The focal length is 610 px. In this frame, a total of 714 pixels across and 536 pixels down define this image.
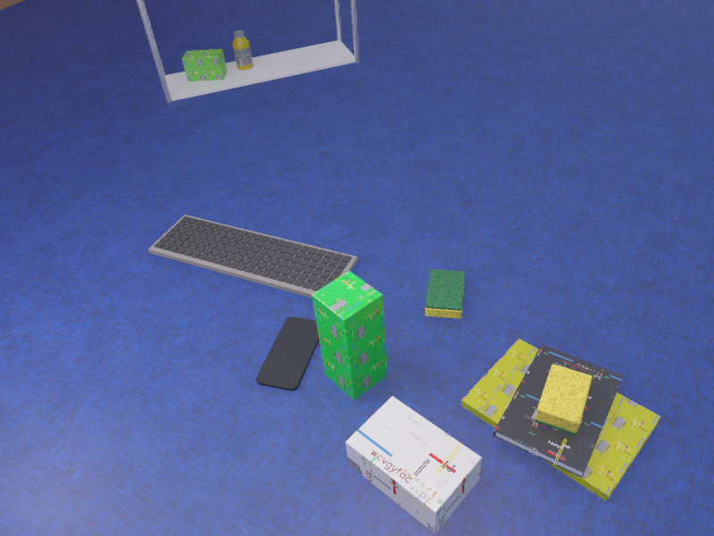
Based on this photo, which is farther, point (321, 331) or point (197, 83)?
point (197, 83)

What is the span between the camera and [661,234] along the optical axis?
123.2cm

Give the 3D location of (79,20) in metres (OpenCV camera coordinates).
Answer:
(-1.127, -1.004, 2.471)

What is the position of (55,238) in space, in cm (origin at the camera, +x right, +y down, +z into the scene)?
(-67.8, -6.5, 136.8)

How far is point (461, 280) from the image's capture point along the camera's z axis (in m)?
1.134

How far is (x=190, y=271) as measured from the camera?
1251 millimetres

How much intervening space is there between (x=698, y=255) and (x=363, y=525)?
832 millimetres

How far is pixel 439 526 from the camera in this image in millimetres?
811

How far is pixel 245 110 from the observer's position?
5.819ft

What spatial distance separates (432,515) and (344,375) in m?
0.258

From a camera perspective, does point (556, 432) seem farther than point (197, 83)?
No

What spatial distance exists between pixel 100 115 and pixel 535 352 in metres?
1.461

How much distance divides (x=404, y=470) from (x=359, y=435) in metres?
0.083

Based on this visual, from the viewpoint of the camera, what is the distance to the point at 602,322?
1.067 m

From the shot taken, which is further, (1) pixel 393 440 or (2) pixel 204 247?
(2) pixel 204 247

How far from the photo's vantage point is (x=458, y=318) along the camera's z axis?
3.597 feet

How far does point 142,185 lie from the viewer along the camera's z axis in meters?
1.510

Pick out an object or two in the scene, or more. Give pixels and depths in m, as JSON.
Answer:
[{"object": "phone", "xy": [289, 355], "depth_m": 1.052}, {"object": "sponge", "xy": [445, 294], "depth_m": 1.109}, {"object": "box", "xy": [414, 463], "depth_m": 0.824}, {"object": "book", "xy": [548, 438], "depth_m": 0.873}]
